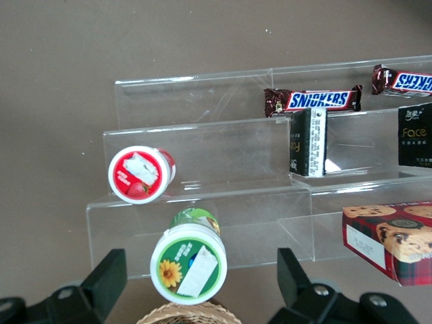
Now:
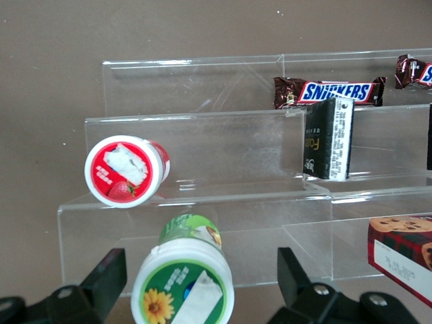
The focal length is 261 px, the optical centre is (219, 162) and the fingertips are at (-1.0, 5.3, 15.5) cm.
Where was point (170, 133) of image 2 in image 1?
[175, 142]
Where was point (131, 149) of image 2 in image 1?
[144, 156]
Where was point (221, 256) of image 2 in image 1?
[217, 236]
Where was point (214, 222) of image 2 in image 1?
[214, 214]
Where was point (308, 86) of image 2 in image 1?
[294, 95]
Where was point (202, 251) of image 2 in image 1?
[202, 231]
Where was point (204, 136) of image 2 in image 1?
[204, 142]
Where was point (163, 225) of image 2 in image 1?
[172, 218]
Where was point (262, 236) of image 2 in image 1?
[253, 224]
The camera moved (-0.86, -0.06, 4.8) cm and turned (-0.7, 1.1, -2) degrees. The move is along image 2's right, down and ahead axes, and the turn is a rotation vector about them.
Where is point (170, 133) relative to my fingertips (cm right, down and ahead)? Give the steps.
Same point in image 1: (175, 142)
Lens distortion: small
Without the rotation = (175, 142) rotated by (0.7, -1.1, 2) degrees = (171, 137)
Shift in y = 137 − 133 = 4 px, too small to triangulate
Depth by eye ≈ 27.8 cm
Right of the camera = (x − centre x) × depth ÷ focal length = (170 − 219) × 27.8 ÷ 261 = -5.2 cm
Down from the camera = (y − centre y) × depth ÷ focal length = (133 − 162) × 27.8 ÷ 261 = -3.1 cm
From the fingertips = (right, down, depth) − fingertips = (-5.2, -3.1, 27.8) − (-1.0, 5.3, 15.5) = (-4.2, -8.4, 12.3) cm
Between the fingers? no
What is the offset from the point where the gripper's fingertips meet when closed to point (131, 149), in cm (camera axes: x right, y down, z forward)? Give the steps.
Same point in image 1: (144, 156)
Lens distortion: small
Without the rotation = (144, 156) rotated by (0.7, -1.1, 2) degrees = (139, 150)
Shift in x = 139 − 131 = 8 px, too small to triangulate
Depth by eye ≈ 19.0 cm
Right of the camera = (x − centre x) × depth ÷ focal length = (131 − 219) × 19.0 ÷ 261 = -6.4 cm
Down from the camera = (y − centre y) × depth ÷ focal length = (149 − 162) × 19.0 ÷ 261 = -0.9 cm
From the fingertips = (right, down, depth) − fingertips = (-6.4, -0.9, 19.0) − (-1.0, 5.3, 15.5) = (-5.4, -6.2, 3.5) cm
Between the fingers? no
